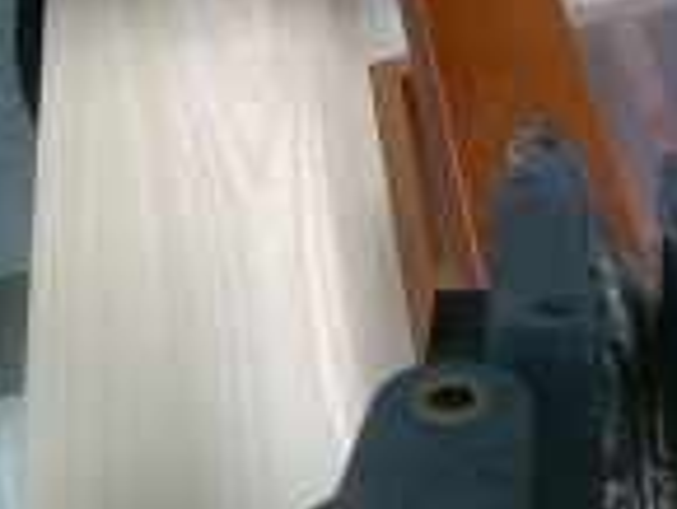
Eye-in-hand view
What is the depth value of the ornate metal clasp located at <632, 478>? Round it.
Around 9 centimetres

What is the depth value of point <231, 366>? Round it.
Around 29 centimetres

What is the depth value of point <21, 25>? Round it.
Around 44 centimetres

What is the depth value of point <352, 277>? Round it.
Around 29 centimetres

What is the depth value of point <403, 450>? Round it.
Around 7 centimetres

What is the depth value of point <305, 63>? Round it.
Around 33 centimetres

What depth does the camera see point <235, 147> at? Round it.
Around 32 centimetres

